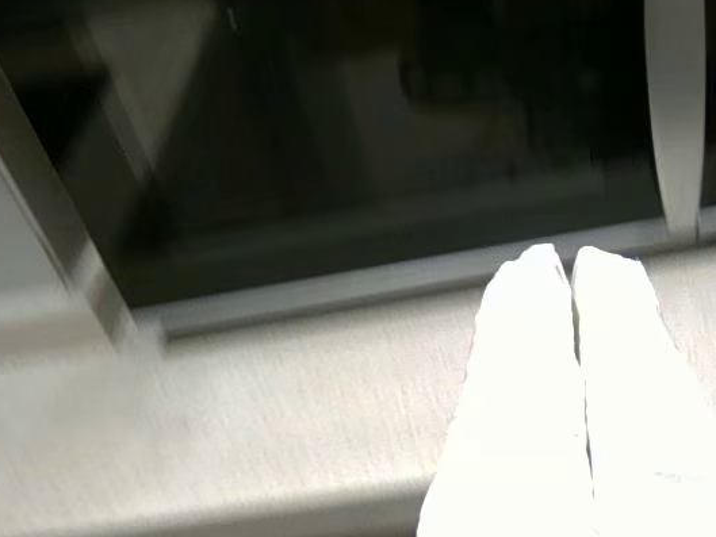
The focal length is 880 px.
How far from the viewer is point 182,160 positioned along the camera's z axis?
1.857 ft

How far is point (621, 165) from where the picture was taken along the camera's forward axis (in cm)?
54.2

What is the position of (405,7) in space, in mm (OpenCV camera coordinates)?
(28, -144, 504)

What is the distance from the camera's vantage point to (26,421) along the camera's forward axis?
58.8cm

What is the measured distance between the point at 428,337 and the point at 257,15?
0.697 ft

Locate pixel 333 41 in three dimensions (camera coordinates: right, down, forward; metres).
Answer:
(-0.012, -0.128, 0.518)

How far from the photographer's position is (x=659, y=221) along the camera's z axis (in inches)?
22.05

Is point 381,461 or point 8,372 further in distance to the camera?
point 8,372

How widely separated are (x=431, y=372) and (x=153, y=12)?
25.5 cm

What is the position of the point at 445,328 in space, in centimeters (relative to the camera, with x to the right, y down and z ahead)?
(5.7, 3.8, 56.2)

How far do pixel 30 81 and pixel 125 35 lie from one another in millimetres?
64

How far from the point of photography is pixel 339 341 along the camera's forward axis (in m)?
0.575

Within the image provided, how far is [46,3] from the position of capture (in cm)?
51.8

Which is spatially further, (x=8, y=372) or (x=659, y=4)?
(x=8, y=372)

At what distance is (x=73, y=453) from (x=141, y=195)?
0.537 ft

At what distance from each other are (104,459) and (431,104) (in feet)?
0.941

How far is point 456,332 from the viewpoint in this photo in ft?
1.838

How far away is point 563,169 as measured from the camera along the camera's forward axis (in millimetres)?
552

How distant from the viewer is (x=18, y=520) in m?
0.527

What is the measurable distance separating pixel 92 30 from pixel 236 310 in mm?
198
